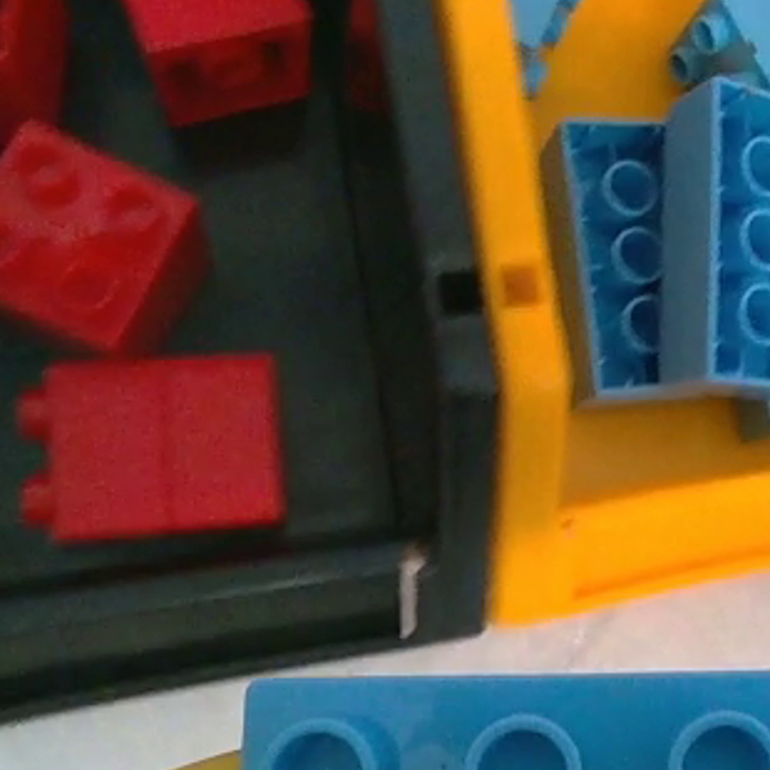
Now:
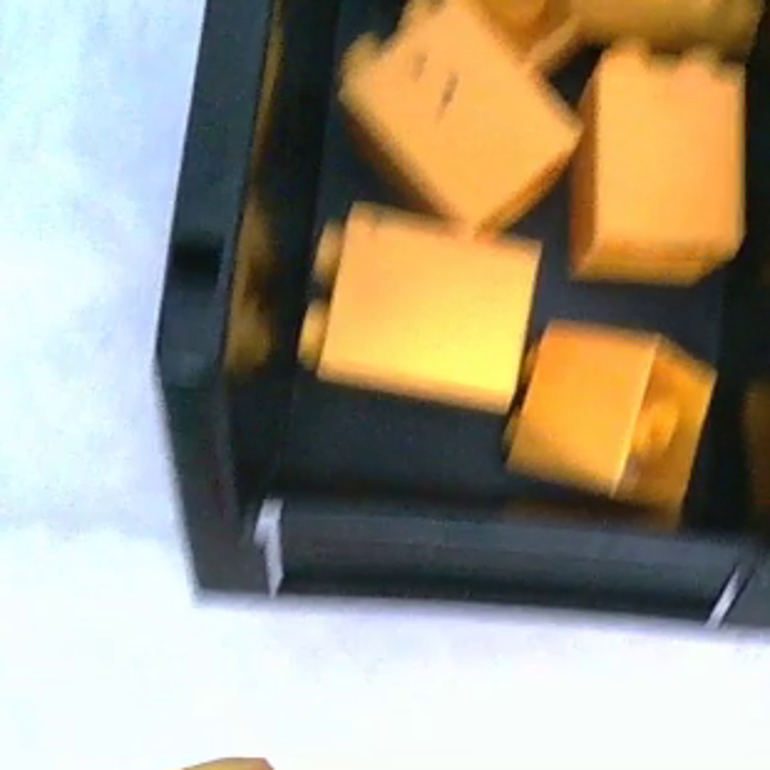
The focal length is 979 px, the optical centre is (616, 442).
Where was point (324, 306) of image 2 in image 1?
out of view
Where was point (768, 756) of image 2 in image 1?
out of view
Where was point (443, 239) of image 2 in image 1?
out of view
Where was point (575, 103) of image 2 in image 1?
out of view
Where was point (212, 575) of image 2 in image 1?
out of view
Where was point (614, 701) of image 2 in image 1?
out of view
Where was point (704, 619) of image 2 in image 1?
out of view
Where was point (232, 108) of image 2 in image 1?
out of view
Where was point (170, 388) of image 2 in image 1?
out of view
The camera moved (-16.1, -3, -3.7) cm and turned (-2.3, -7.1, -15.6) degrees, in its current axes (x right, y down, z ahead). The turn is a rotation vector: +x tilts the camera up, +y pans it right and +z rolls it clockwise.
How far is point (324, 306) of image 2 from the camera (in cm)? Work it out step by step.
Same point in image 1: out of view, so can't triangulate
Depth by eye ≈ 19.5 cm
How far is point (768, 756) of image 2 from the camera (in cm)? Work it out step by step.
Same point in image 1: out of view, so can't triangulate
Depth by eye ≈ 24.2 cm
